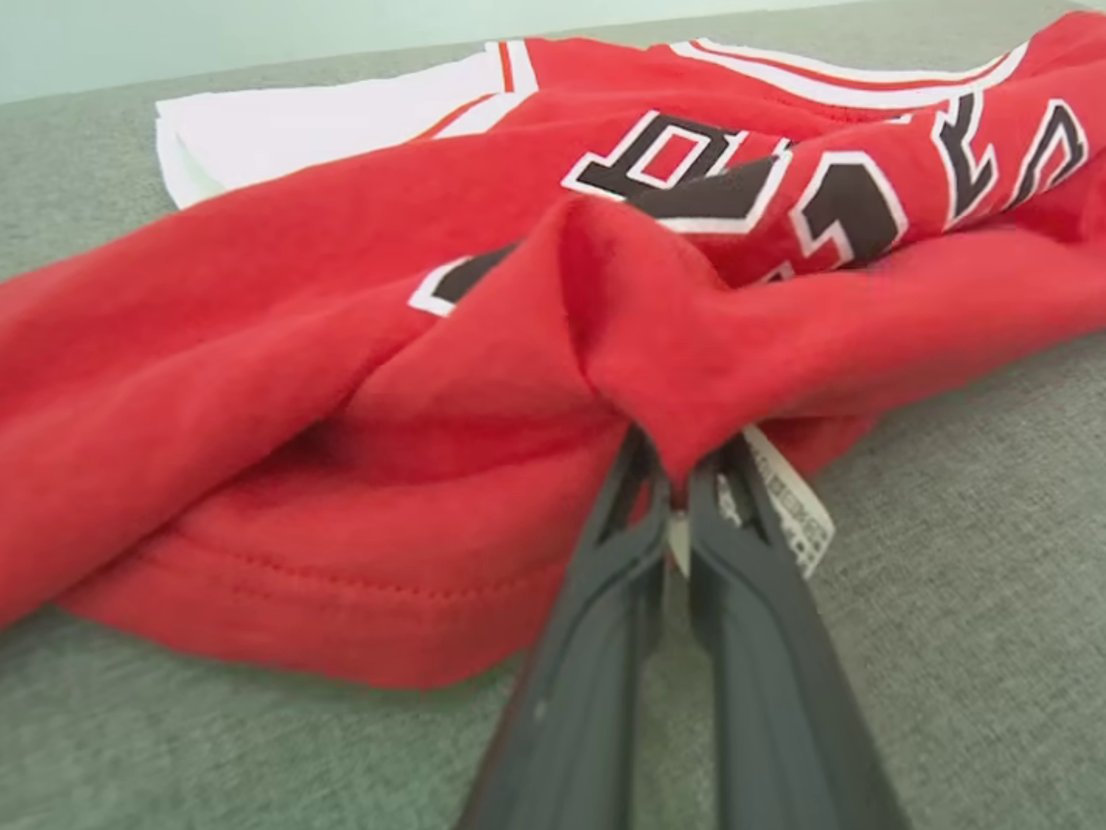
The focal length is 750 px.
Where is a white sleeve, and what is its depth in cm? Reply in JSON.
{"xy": [243, 139], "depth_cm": 21.8}
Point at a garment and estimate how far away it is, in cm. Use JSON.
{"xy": [250, 434], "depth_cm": 11.7}
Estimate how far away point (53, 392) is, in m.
0.12
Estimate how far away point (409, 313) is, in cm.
12.4
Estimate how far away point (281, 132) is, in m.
0.23
